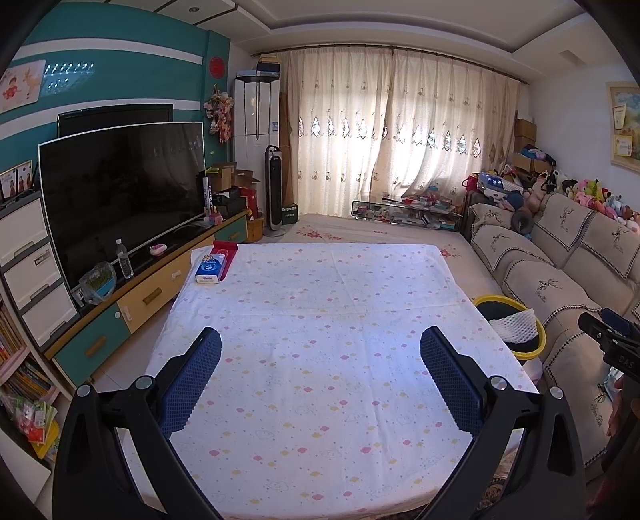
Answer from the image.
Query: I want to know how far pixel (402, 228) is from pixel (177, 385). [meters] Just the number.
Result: 2.573
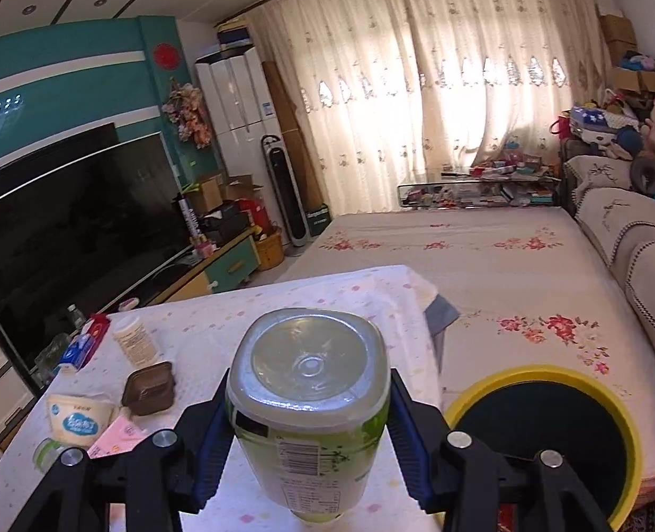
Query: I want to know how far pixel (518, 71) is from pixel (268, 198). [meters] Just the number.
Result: 2.301
